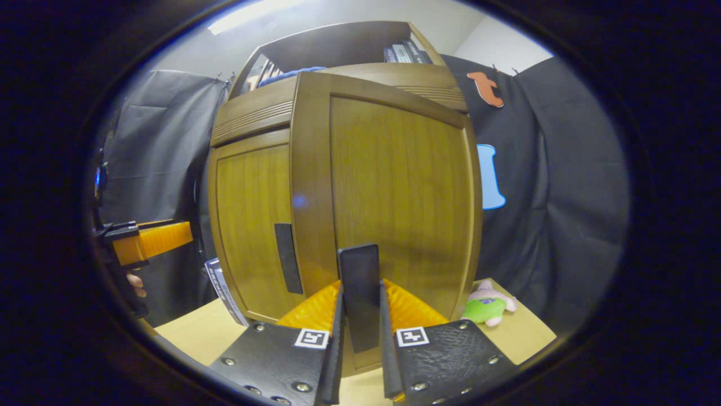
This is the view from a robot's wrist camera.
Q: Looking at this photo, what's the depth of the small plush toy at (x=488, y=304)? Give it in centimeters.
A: That's 36.2cm.
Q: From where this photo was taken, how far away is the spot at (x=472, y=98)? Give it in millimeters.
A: Roughly 604mm.
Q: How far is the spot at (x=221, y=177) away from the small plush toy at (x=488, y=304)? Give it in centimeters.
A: About 79.8cm, straight-line.
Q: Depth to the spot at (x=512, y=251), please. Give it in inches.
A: Close to 25.1in.
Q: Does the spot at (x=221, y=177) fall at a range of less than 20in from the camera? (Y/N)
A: Y
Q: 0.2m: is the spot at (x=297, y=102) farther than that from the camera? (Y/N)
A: N
